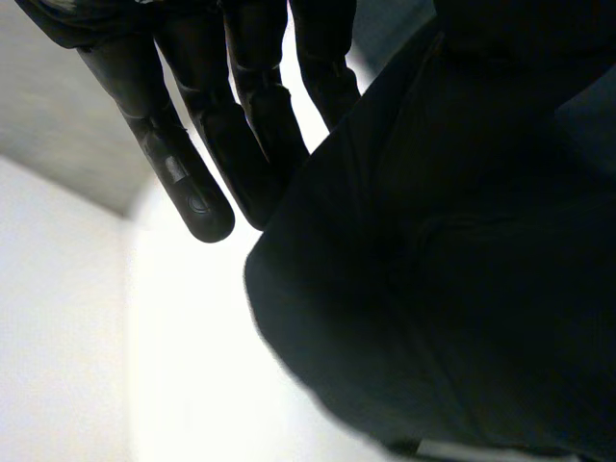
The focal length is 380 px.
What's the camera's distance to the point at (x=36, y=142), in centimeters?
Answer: 57.4 centimeters
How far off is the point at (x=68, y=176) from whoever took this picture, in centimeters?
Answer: 60.9 centimeters
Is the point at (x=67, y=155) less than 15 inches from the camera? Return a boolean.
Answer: false
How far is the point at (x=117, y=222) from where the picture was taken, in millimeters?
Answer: 624 millimeters
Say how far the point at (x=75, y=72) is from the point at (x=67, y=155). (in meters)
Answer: 0.127 meters
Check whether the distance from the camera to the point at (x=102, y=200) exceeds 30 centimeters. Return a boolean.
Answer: true
